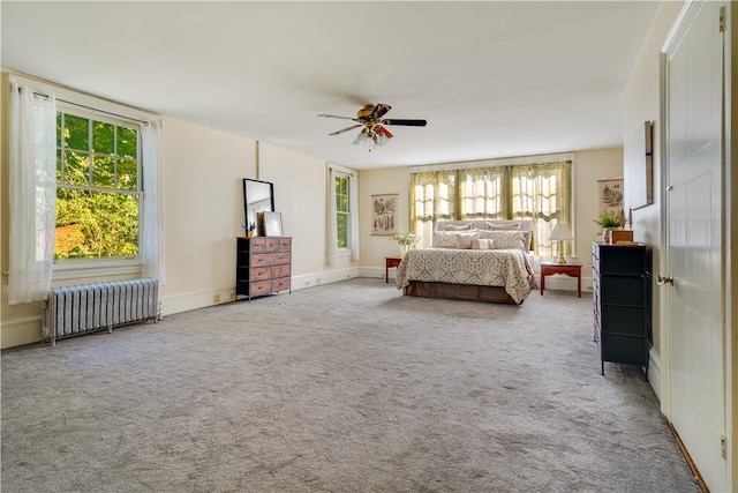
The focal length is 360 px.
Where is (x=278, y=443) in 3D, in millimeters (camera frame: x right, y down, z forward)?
(-452, 984, 1801)

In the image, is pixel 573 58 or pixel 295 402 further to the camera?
pixel 573 58

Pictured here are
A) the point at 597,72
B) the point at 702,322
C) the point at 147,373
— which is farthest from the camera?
the point at 597,72

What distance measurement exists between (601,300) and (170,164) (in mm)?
5081

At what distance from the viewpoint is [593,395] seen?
2.33 meters

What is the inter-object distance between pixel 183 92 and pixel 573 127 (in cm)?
517

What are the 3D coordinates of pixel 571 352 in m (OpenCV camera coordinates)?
(1.79, 0.94, 3.19)

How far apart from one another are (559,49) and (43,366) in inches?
195

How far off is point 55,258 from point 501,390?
452 cm

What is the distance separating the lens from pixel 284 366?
288 centimetres

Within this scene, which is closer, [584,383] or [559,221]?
[584,383]

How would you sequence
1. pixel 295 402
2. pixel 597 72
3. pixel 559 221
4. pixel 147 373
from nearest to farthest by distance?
pixel 295 402 → pixel 147 373 → pixel 597 72 → pixel 559 221

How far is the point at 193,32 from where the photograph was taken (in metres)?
2.75

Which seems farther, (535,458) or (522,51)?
(522,51)

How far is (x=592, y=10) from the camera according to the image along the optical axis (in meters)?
2.48

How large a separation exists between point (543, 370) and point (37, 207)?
4.82 metres

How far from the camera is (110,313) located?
3.92m

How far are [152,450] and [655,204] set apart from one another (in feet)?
10.8

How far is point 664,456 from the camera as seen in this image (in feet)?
5.51

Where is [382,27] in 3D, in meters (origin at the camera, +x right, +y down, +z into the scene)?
(0.10, -1.62, 2.66)

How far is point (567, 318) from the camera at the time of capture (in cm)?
452

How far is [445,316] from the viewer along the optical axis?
4.60m

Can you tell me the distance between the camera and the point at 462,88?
12.5ft
